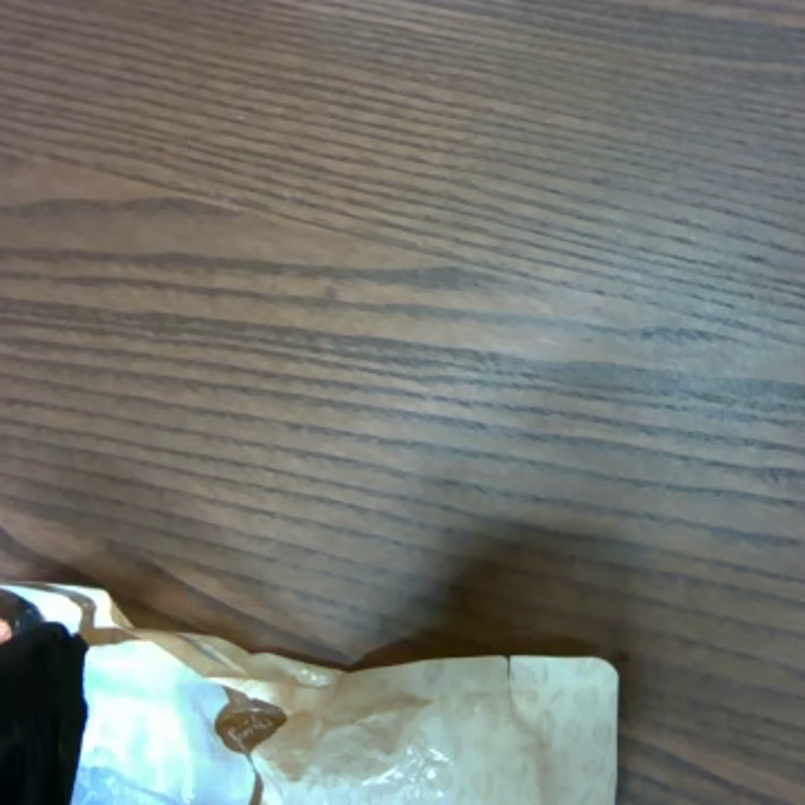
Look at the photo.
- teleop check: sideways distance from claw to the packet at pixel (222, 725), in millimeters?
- 70 millimeters left.
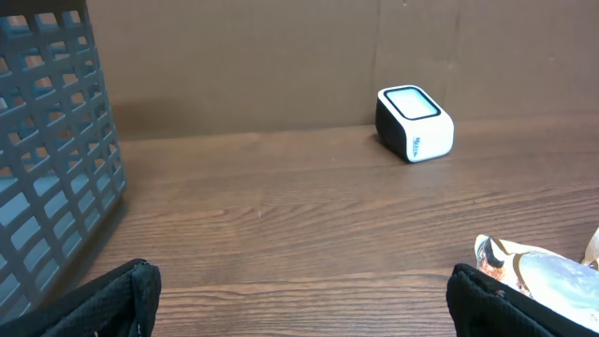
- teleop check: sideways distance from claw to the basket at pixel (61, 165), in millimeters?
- 211 millimeters left.
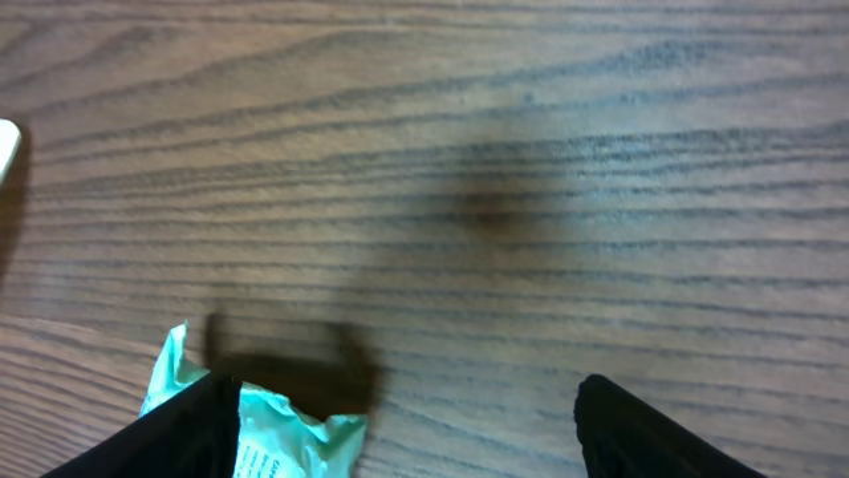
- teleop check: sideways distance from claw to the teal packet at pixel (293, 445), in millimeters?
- 38 millimeters left.
